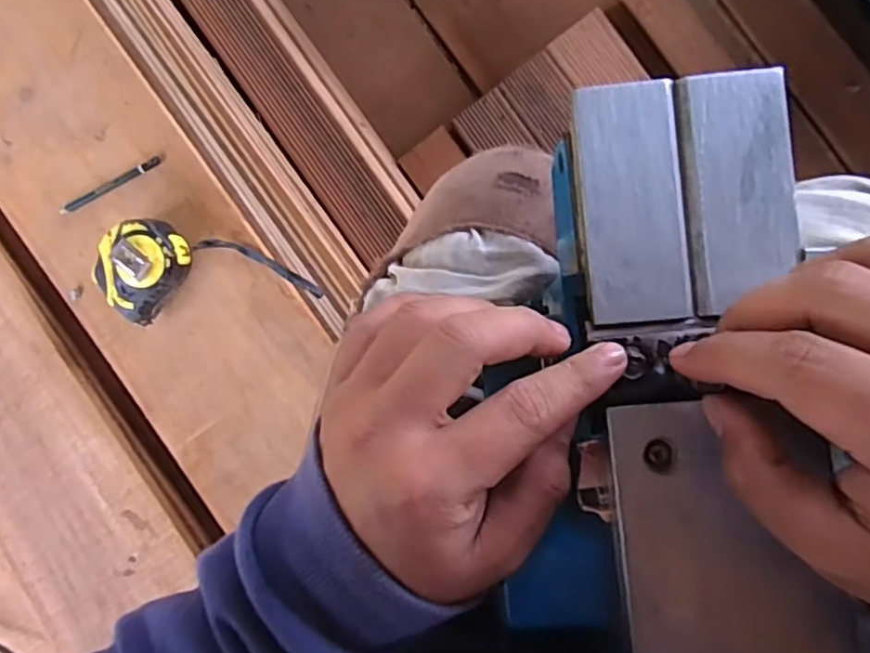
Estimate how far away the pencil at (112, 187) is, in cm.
55.6
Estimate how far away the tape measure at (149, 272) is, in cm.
53.5
